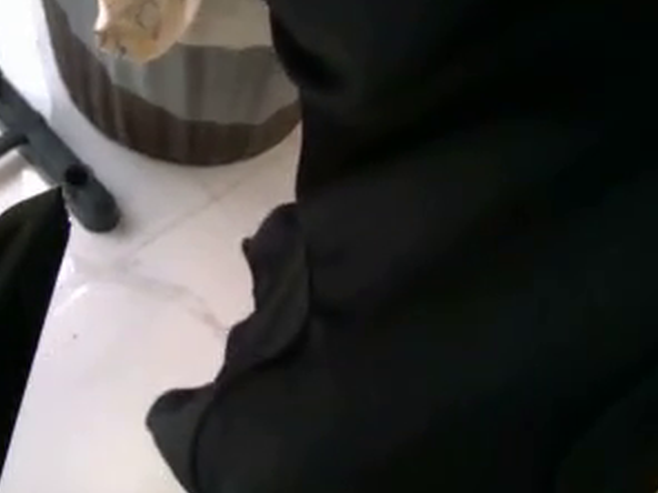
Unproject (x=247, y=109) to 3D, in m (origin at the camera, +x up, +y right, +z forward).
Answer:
(0.128, -0.076, 0.673)

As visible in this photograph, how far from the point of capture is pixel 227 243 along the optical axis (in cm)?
79.6

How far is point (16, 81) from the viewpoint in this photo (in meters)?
0.804

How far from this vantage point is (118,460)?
68.0 centimetres

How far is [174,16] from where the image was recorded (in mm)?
432

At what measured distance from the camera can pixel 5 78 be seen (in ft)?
2.512

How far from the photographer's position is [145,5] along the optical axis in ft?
1.382

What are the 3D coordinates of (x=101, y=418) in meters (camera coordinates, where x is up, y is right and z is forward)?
(-0.167, -0.220, 0.690)

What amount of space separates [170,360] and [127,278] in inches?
3.89

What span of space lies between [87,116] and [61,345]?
260 millimetres

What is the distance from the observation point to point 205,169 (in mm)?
827

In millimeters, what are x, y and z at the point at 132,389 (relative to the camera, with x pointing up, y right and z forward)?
(-142, -195, 709)

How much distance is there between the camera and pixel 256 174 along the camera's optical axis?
0.843m

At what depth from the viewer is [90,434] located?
0.682 m
